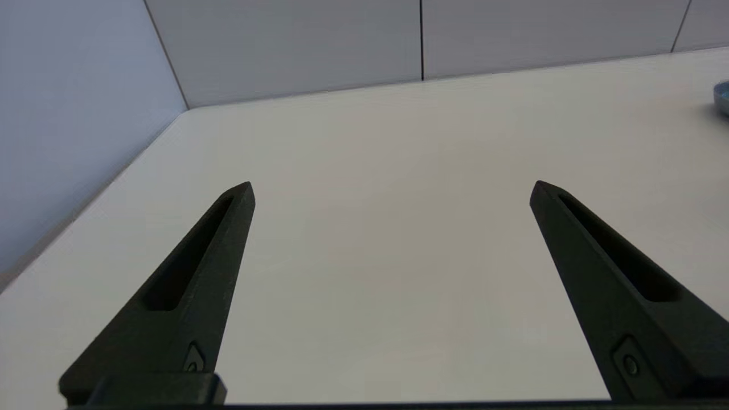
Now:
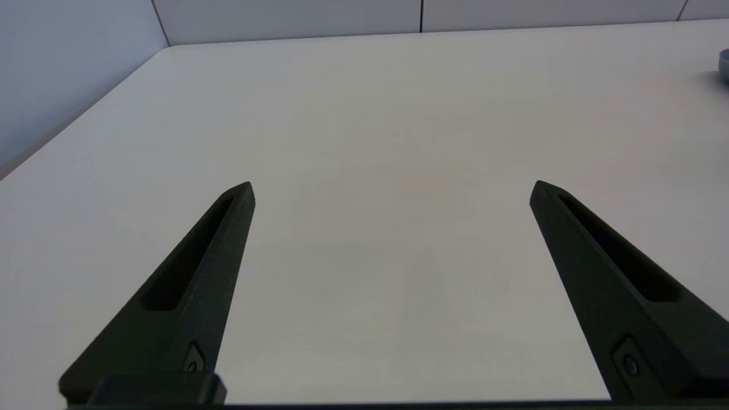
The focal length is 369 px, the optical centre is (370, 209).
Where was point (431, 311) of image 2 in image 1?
[442, 369]
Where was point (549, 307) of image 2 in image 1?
[556, 361]
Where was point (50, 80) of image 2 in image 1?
[85, 152]
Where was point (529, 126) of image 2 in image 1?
[530, 171]
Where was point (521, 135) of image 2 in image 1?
[523, 181]
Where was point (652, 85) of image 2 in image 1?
[649, 121]
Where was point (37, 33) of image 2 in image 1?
[75, 113]
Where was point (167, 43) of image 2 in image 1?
[186, 106]
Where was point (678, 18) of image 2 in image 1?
[671, 49]
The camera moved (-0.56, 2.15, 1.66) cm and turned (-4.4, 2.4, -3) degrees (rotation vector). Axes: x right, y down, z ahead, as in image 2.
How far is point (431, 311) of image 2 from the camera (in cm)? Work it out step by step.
In image 1: (442, 369)
Lens distortion: small
Without the rotation = (442, 369) rotated by (4.4, -2.4, 3) degrees = (417, 338)
Shift in y = 338 - 311 = 27 px
Pixels from centre = 338 - 209 = 129 px
Depth = (focal length * move down - pixels from centre * move ahead) / shift = (369 * 2.15 - 129 * 1.66) / 27 = (793.35 - 214.14) / 27 = 579.21 / 27 = 21.5 cm
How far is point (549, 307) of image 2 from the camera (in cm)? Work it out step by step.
In image 1: (556, 361)
Lens distortion: small
Without the rotation = (556, 361) rotated by (4.4, -2.4, 3) degrees = (525, 335)
Shift in y = 335 - 307 = 28 px
Pixels from centre = 335 - 209 = 126 px
Depth = (focal length * move down - pixels from centre * move ahead) / shift = (369 * 2.15 - 126 * 1.66) / 28 = (793.35 - 209.16) / 28 = 584.19 / 28 = 20.9 cm
